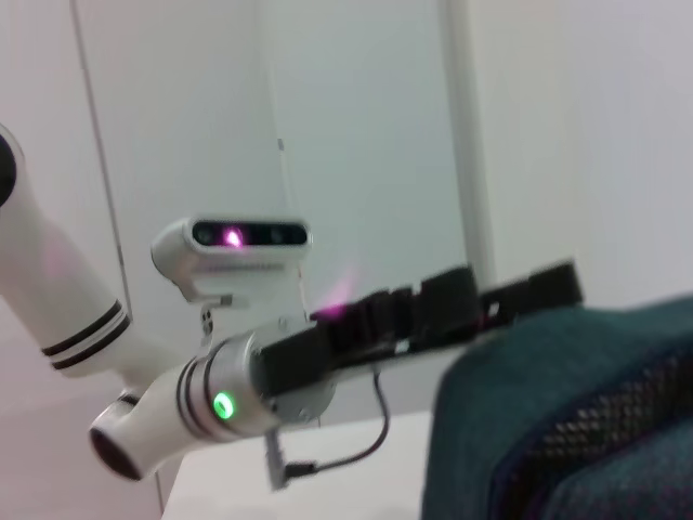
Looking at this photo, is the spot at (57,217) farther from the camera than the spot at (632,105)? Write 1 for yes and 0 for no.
1
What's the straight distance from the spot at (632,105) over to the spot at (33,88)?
~3.5 ft
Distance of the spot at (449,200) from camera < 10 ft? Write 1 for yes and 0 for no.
1
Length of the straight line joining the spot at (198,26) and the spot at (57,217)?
~1.5 ft
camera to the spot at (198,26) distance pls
~4.2 ft
